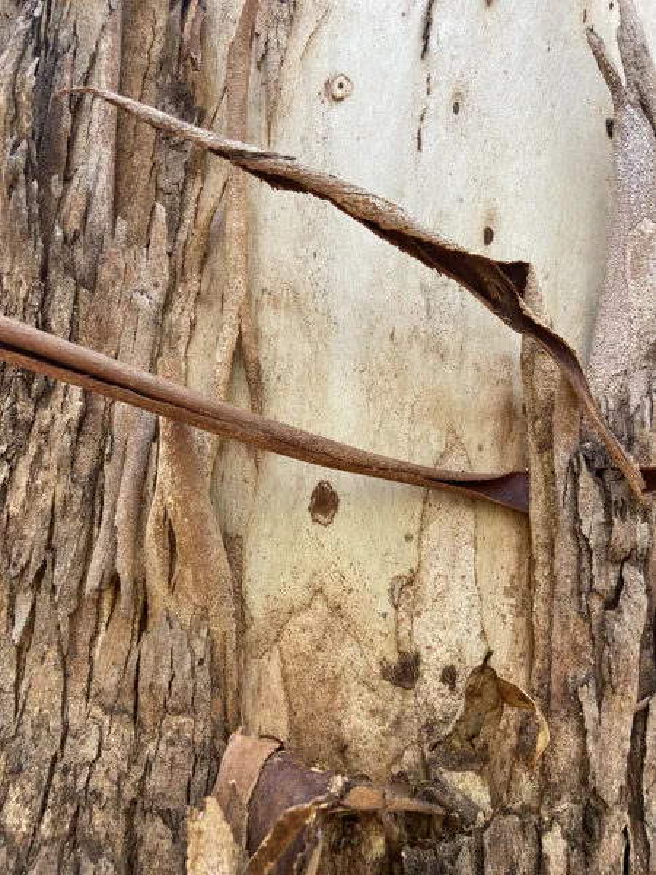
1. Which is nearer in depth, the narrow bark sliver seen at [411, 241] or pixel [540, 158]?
narrow bark sliver seen at [411, 241]
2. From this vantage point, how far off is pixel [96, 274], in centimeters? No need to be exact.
70
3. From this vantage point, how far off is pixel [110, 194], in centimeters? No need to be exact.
71
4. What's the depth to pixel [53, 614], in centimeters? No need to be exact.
65
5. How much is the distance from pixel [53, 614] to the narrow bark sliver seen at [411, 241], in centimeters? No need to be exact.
25
